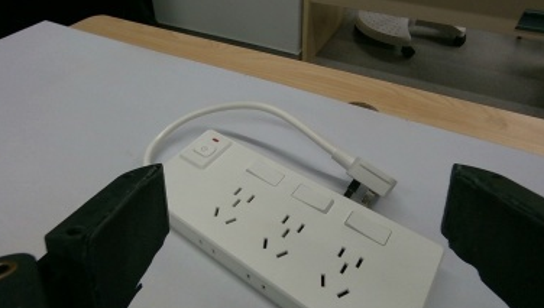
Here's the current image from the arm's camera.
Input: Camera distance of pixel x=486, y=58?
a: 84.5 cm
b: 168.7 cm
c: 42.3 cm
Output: b
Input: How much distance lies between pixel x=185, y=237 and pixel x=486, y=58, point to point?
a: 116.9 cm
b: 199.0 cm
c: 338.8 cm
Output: b
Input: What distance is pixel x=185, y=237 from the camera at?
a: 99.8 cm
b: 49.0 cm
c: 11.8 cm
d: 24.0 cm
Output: d
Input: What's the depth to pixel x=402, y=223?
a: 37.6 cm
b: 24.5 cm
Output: b
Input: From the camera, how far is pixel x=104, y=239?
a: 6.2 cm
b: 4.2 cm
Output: a
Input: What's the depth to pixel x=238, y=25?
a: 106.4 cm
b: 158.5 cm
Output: b
